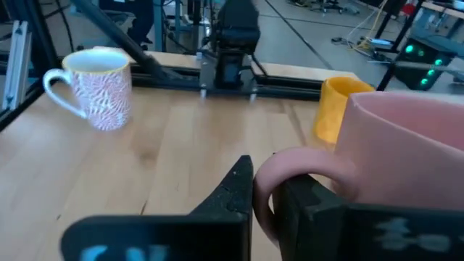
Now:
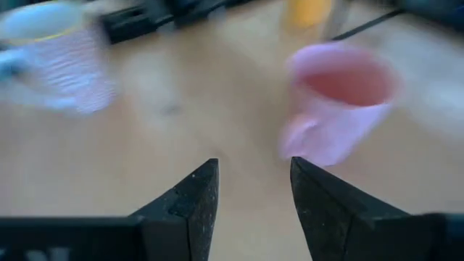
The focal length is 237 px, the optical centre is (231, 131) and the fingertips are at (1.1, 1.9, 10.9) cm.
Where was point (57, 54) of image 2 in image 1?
[84, 83]
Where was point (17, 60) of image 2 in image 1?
[62, 78]
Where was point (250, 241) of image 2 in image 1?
out of view
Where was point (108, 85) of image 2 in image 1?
[121, 115]
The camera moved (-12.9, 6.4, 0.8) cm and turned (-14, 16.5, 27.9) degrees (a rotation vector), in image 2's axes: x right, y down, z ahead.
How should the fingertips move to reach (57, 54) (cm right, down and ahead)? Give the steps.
In image 1: (84, 83)
Lens distortion: small
With the camera's turn undone = (84, 83) rotated by (14, -16.5, -27.9) degrees = (-70, 121)
Parallax in x = -70 - 57 = -127 px
Pixels from centre = -70 - 231 = -301 px
Depth = (focal length · move right - pixels from centre · move ahead) / parallax = (237 · (-12.9) - (-301) · 0.8) / (-127) = (-3057.3 - (-240.8)) / (-127) = -2816.5 / (-127) = 22.2 cm
Right of the camera ≈ -16.5 cm
Down from the camera ≈ -7.2 cm
Offset = (right, down, depth) - fingertips = (-16.5, -7.2, 22.2) - (1.1, 1.9, 10.9) = (-17.6, -9.1, 11.3) cm
Is that point where the fingertips would close? no
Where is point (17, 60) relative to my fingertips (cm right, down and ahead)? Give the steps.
In image 1: (62, 78)
Lens distortion: small
With the camera's turn undone = (62, 78) rotated by (14, -16.5, -27.9) degrees = (-110, 130)
Parallax in x = -110 - 17 = -127 px
Pixels from centre = -110 - 231 = -341 px
Depth = (focal length · move right - pixels from centre · move ahead) / parallax = (237 · (-12.9) - (-341) · 0.8) / (-127) = (-3057.3 - (-272.8)) / (-127) = -2784.5 / (-127) = 21.9 cm
Right of the camera ≈ -20.1 cm
Down from the camera ≈ -6.6 cm
Offset = (right, down, depth) - fingertips = (-20.1, -6.6, 21.9) - (1.1, 1.9, 10.9) = (-21.2, -8.5, 11.0) cm
Is that point where the fingertips would close? no
